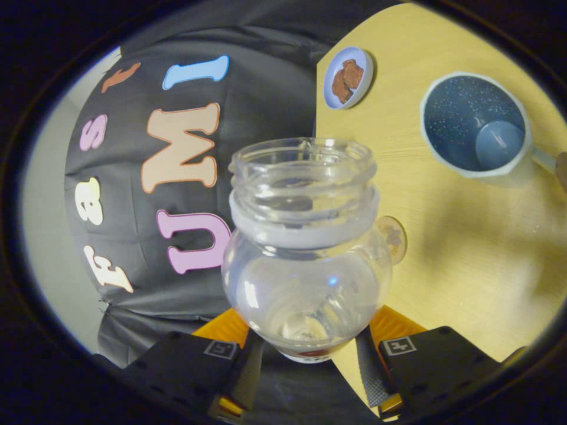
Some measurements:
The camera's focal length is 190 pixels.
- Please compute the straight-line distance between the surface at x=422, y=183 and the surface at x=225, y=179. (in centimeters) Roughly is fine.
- around 60 centimeters
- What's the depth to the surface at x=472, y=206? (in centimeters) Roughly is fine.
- around 13 centimeters
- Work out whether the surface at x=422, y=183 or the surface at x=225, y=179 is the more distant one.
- the surface at x=225, y=179
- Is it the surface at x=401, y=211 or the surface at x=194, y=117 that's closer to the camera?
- the surface at x=401, y=211
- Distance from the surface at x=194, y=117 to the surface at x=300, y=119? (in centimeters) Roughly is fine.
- around 40 centimeters
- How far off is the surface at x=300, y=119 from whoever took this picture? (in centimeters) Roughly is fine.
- around 63 centimeters
